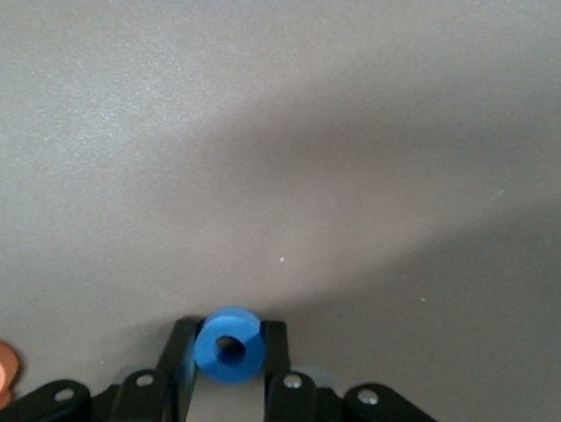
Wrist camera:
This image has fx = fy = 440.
**Report the depth value at the spot at (206,225). (in mm)**
152

**Give me the depth of the spot at (492,301). (in mm)**
157

**Next, the distance between the spot at (71,188) and the spot at (521,217). (in mm)**
153

**what depth is the spot at (346,17) at
(in mm)**
140

**Less than 60 millimetres from the camera: is that where the spot at (71,188) is? Return a boolean.**
false

**Work out how far the spot at (521,217) is from the camera's viewpoint. (in mm)**
151

**How far do you reckon the spot at (206,225) is from the spot at (409,361), in mm?**
86

